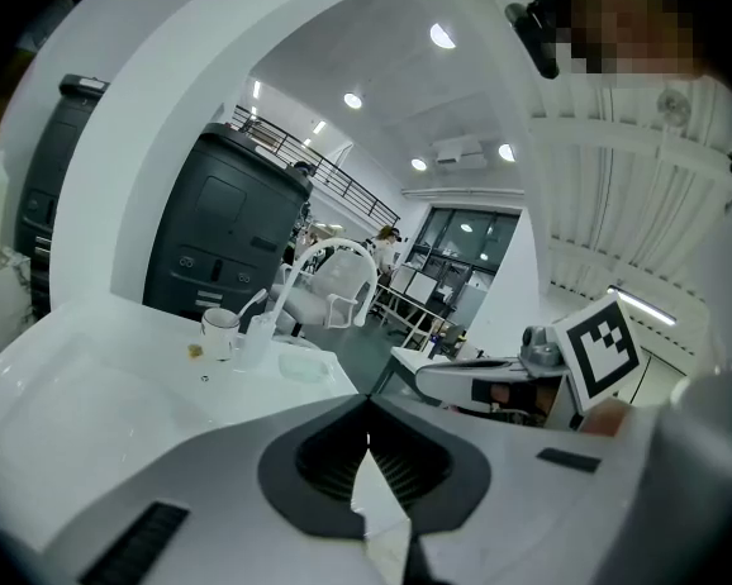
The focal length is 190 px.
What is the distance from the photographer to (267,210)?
26.71 inches

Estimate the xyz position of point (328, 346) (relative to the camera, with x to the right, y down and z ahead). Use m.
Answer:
(-0.376, 0.541, 1.852)

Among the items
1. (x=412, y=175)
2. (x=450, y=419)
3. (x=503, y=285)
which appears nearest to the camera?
(x=450, y=419)

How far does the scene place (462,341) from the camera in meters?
4.194

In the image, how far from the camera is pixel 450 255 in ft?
18.870

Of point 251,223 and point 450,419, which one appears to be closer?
point 450,419

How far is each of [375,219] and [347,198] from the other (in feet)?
4.218

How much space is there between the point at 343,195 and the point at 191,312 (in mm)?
6052

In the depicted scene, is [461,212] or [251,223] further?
[461,212]

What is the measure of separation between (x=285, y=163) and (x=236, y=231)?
30.6 centimetres

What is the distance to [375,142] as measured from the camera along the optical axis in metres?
5.105

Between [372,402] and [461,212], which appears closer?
[372,402]

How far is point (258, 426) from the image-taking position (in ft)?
0.201

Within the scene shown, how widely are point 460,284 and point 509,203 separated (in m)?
2.663

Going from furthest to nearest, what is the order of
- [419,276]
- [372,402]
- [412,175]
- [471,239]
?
[412,175]
[471,239]
[419,276]
[372,402]

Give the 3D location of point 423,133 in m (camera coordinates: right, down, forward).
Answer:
(1.546, -4.311, 4.245)

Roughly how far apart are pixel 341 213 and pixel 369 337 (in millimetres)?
4632

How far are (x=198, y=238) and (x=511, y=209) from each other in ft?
20.520

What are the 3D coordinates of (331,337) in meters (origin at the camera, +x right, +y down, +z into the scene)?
(-0.389, 0.501, 2.068)

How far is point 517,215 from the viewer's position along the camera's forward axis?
4454 mm

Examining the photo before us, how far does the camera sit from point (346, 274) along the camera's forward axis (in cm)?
141.3

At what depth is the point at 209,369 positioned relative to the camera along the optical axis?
0.314 m

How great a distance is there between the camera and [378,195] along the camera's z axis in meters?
6.322
